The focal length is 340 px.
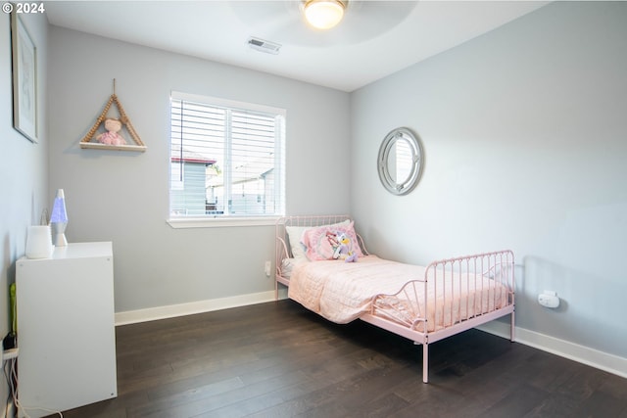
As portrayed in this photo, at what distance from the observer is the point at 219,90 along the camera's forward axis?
337 cm

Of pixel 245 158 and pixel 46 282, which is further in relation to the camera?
pixel 245 158

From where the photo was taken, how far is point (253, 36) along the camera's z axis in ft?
9.18

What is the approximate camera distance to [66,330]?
1706 millimetres

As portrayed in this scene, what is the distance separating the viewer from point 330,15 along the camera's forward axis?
1.99m

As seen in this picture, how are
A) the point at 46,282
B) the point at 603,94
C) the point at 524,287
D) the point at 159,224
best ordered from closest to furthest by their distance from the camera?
the point at 46,282 → the point at 603,94 → the point at 524,287 → the point at 159,224

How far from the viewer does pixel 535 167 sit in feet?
8.20

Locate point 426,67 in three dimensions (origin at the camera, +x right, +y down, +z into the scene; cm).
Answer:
(111, -139, 329)

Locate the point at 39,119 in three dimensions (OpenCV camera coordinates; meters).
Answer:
(-1.88, -0.61, 2.30)

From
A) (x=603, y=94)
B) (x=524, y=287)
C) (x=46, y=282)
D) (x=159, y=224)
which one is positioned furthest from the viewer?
(x=159, y=224)

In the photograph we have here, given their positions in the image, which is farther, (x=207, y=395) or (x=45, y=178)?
(x=45, y=178)

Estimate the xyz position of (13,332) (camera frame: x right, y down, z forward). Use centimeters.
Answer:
(-149, 61, 167)

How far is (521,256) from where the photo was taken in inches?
102

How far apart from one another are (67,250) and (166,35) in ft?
6.19

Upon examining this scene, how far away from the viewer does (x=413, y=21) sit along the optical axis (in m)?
2.58

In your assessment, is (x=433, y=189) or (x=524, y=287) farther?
(x=433, y=189)

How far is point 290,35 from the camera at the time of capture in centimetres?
248

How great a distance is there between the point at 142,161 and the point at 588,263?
354 centimetres

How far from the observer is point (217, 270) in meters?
3.38

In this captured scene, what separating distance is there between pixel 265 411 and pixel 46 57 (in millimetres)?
2972

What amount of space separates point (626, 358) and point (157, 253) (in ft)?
11.7

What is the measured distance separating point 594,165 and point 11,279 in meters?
3.49

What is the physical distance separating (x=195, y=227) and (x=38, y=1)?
6.52ft
